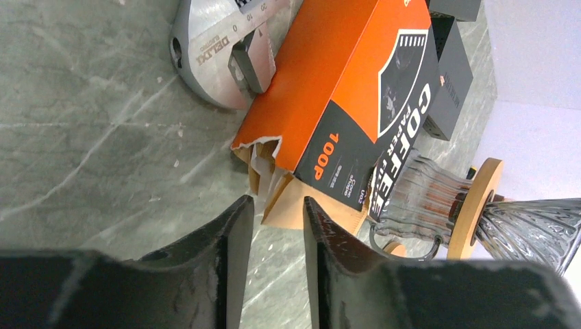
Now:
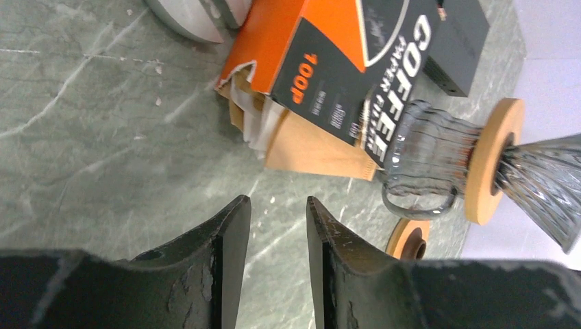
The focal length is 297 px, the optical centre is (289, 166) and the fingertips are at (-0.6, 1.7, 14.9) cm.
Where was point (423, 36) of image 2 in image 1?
[425, 101]
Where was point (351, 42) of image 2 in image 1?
[369, 118]
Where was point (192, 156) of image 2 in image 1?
[202, 213]
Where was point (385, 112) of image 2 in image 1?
[387, 172]
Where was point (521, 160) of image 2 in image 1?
[498, 216]
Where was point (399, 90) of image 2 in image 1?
[400, 151]
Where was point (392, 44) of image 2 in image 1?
[400, 113]
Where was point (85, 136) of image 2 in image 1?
[102, 202]
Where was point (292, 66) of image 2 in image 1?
[317, 146]
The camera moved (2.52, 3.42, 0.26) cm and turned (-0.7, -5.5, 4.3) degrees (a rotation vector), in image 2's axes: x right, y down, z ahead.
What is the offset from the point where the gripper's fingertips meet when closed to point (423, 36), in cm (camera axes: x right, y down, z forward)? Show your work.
Same point in image 1: (425, 101)
Lens distortion: small
With the camera's turn undone = (425, 101) rotated by (0.7, 5.5, -4.3) degrees = (456, 82)
Disparity in y = 82 - 36 = 46 px
Pixels from centre = 82 - 166 = -84 px
Depth = (focal length * move down - pixels from centre * move ahead) / disparity = (297 * 3.42 - (-84) * 0.26) / 46 = (1015.74 - (-21.84)) / 46 = 1037.58 / 46 = 22.6 cm
Right of the camera = (x - centre x) * depth / focal length = (423 - 289) * 22.6 / 297 = 10.2 cm
Down from the camera = (y - centre y) * depth / focal length = (36 - 166) * 22.6 / 297 = -9.9 cm
From the fingertips = (right, down, depth) - fingertips = (10.2, -9.9, 22.6) - (-0.6, 1.7, 14.9) = (10.8, -11.6, 7.7) cm
Would closing now pinch that exact spot? no
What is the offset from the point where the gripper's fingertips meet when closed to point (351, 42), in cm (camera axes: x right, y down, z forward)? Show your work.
Same point in image 1: (369, 118)
Lens distortion: small
With the camera's turn undone = (369, 118) rotated by (0.7, 5.5, -4.3) degrees = (397, 106)
Disparity in y = 106 - 42 = 64 px
Pixels from centre = 106 - 166 = -60 px
Depth = (focal length * move down - pixels from centre * move ahead) / disparity = (297 * 3.42 - (-60) * 0.26) / 64 = (1015.74 - (-15.6)) / 64 = 1031.34 / 64 = 16.1 cm
Right of the camera = (x - centre x) * depth / focal length = (351 - 289) * 16.1 / 297 = 3.4 cm
Down from the camera = (y - centre y) * depth / focal length = (42 - 166) * 16.1 / 297 = -6.7 cm
From the fingertips = (right, down, depth) - fingertips = (3.4, -6.7, 16.1) - (-0.6, 1.7, 14.9) = (4.0, -8.4, 1.2) cm
Would closing now pinch that exact spot? no
